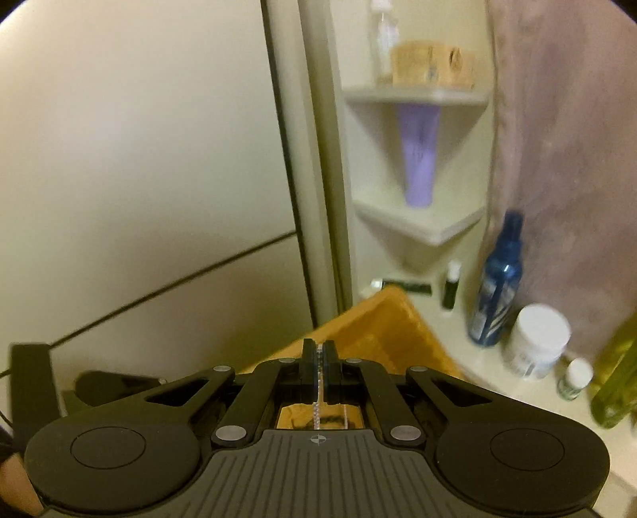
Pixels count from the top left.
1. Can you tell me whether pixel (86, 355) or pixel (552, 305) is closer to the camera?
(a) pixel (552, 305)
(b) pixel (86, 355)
a
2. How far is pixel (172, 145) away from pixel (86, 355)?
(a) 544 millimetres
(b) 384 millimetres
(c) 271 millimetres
b
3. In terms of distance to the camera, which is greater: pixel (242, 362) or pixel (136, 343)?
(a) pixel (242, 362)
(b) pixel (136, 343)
a
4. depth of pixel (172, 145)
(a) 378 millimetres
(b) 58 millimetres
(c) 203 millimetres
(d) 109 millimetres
a
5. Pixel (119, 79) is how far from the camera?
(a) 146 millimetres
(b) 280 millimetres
b
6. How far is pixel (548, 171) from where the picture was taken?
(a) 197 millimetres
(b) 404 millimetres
a
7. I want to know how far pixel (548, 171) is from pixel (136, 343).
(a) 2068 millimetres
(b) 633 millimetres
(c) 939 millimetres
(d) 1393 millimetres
b
